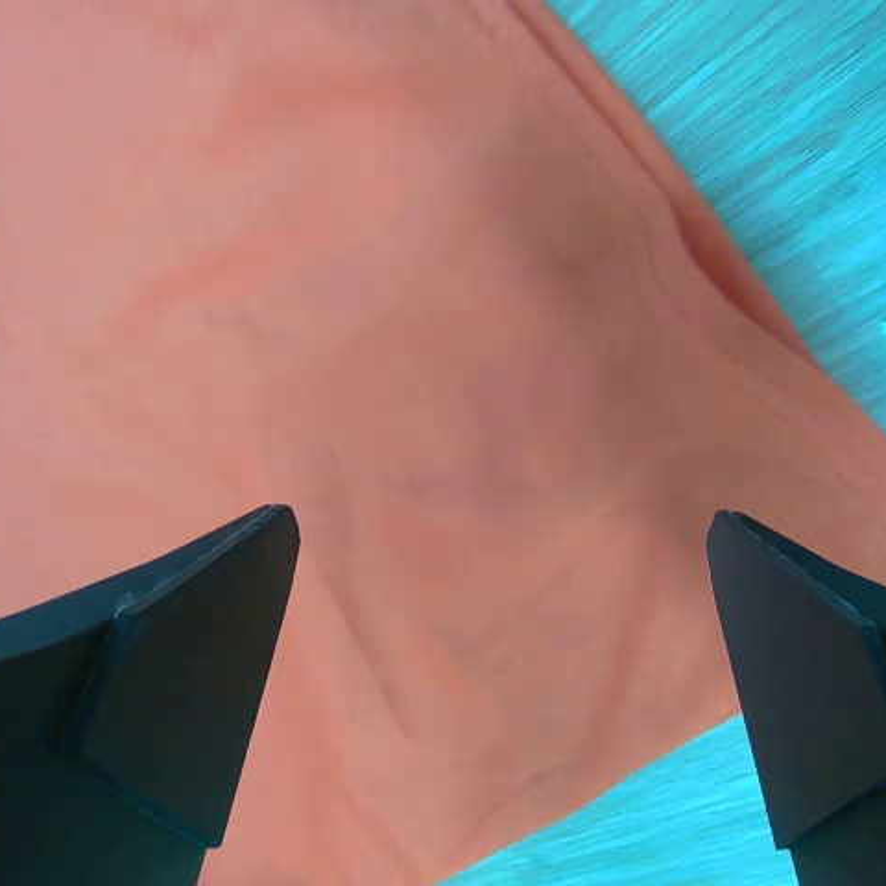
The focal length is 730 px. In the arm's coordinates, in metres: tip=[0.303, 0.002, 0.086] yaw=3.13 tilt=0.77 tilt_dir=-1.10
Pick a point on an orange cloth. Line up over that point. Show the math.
Orange cloth: pixel (362, 263)
Spot straight below the gripper: (602, 458)
Offset right in the picture ≈ -0.080 m
Offset up in the picture ≈ 0.056 m
Picture right, in the arm's axes = (cos(yaw), sin(yaw)) = (cos(3.13), sin(3.13)) = (-1.000, 0.012)
Picture up, in the arm's axes = (-sin(yaw), cos(yaw)) = (-0.012, -1.000)
Move = offset right × picture right + offset up × picture up = -0.080 × (-1.000, 0.012) + 0.056 × (-0.012, -1.000) = (0.079, -0.057) m
Goal = tip + move = (0.303, 0.002) + (0.079, -0.057) = (0.382, -0.055) m
Distance to move = √(0.079² + (-0.057)²) = 0.097 m
Lined up before the move (within 0.02 m)? 0.097 ≥ 0.02, so no
